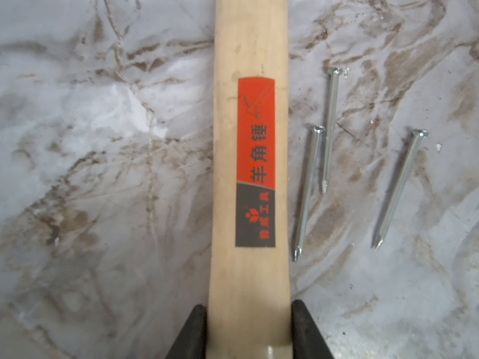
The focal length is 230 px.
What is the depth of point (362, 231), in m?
0.108
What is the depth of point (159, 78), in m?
0.110
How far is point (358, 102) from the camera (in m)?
0.118
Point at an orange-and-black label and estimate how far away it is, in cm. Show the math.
Pixel: (254, 215)
Opposite edges: (255, 77), (255, 247)
Size in the image = 247 − 77 = 170 px
True size ≈ 6.2 cm
Depth = focal length × true size ÷ size in the image = 230 × 6.2 ÷ 170 = 8.4 cm
